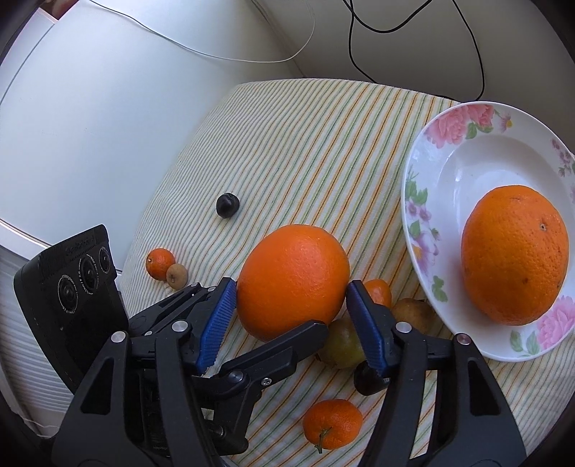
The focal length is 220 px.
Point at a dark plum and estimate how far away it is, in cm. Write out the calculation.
Position in the image: (227, 205)
Endpoints: (217, 214), (236, 196)
Apparent size = sqrt((236 - 217)^2 + (214 - 196)^2) = 26 px
Physical size: about 2.6 cm
Distance = focal length * physical size / apparent size = 220 * 2.6 / 26 = 22.0 cm
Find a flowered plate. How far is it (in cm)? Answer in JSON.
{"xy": [449, 151], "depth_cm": 11.7}
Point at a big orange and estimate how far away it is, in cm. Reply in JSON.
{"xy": [293, 280], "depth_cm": 10.6}
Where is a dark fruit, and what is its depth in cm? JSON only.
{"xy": [367, 381], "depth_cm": 9.6}
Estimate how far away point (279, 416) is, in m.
0.121
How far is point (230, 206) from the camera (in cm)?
20.9
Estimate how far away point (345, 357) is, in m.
0.104
